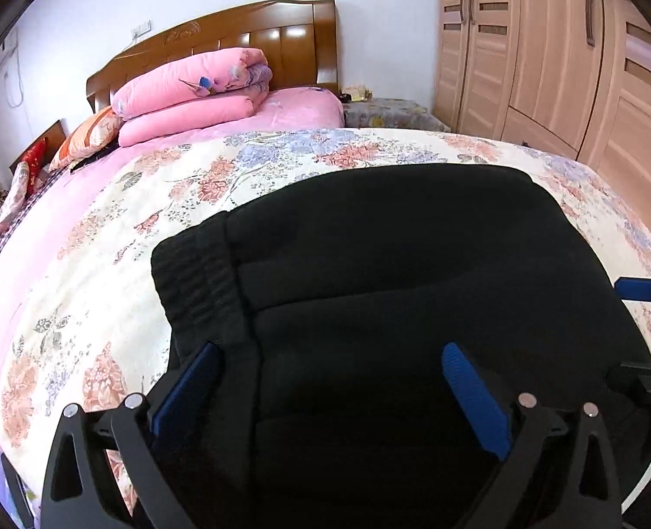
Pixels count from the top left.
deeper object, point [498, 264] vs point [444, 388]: point [498, 264]
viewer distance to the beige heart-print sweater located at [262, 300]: no beige heart-print sweater in view
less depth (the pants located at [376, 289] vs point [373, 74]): the pants located at [376, 289]
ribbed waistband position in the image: [194, 280]
